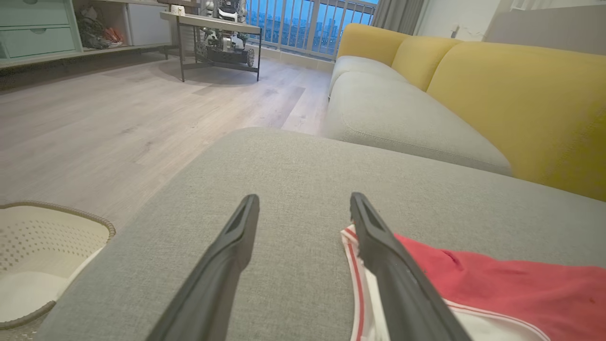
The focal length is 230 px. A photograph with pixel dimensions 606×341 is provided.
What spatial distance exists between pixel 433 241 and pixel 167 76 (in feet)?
6.67

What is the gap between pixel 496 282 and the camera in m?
0.21

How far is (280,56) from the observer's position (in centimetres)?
298.4

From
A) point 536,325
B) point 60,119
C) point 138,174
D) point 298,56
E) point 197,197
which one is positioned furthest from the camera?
point 298,56

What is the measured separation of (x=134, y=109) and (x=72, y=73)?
2.570ft

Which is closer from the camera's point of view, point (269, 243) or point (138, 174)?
point (269, 243)

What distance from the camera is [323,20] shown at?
2.89 meters

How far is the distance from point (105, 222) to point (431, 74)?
1.66 metres

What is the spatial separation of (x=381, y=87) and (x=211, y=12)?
6.233ft

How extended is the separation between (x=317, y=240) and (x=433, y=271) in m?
0.11

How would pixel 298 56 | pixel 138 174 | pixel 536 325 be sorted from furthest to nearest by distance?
pixel 298 56 → pixel 138 174 → pixel 536 325

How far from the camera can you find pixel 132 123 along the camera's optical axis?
3.552 feet

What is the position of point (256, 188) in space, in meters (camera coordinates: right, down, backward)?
(-0.060, 0.033, -0.302)

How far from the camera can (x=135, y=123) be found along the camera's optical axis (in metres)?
1.09

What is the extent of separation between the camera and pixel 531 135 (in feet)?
2.08

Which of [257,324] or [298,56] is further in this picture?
[298,56]

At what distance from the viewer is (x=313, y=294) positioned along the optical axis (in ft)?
0.65

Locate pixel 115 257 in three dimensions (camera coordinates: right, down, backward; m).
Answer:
(-0.176, 0.089, -0.210)

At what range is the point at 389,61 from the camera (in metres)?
2.20

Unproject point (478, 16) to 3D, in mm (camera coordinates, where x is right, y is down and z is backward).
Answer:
(1169, -971, -1464)

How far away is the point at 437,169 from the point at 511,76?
26.45 inches

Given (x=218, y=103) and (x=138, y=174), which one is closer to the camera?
(x=138, y=174)

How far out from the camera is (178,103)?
4.454 ft
